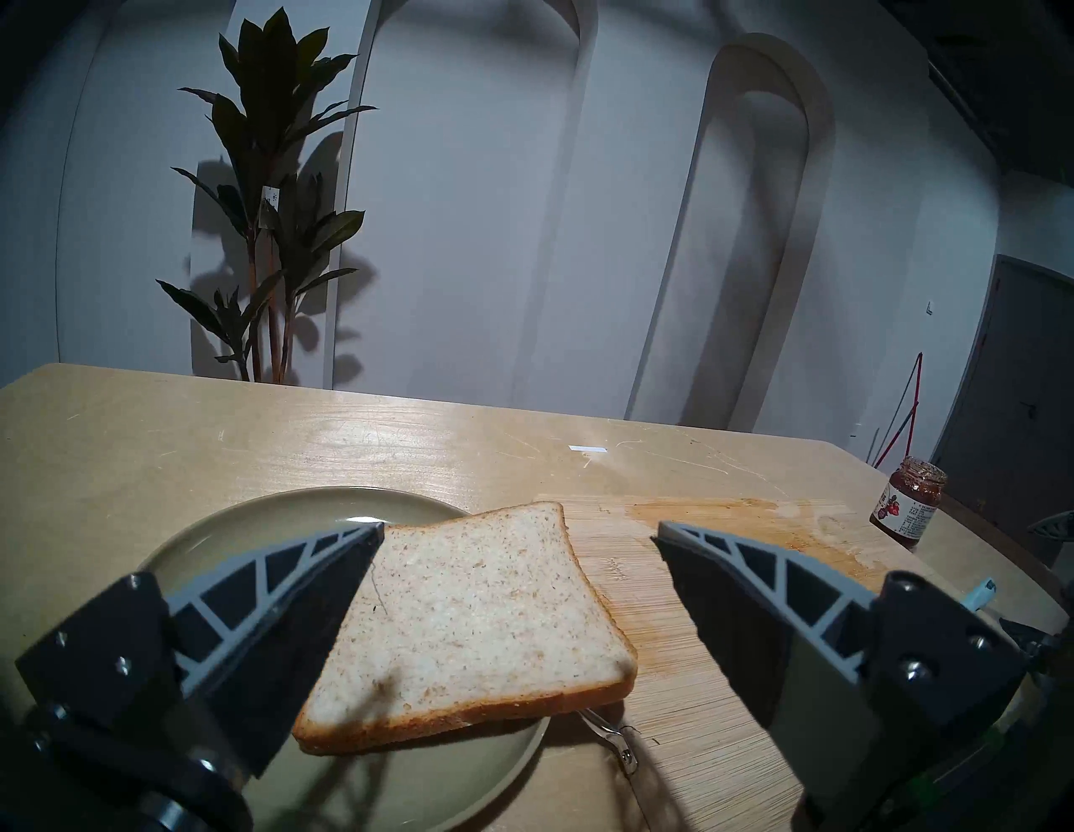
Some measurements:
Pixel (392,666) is 2.9 centimeters above the tabletop.
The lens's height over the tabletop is 18.1 centimeters.
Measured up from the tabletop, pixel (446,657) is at 3.3 centimeters.
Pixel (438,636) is 3.3 centimeters above the tabletop.
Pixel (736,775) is 1.8 centimeters above the tabletop.
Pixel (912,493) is 6.2 centimeters above the tabletop.
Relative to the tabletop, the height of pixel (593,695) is 4.2 centimeters.
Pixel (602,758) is 0.0 centimeters above the tabletop.
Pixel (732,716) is 1.8 centimeters above the tabletop.
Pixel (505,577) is 4.1 centimeters above the tabletop.
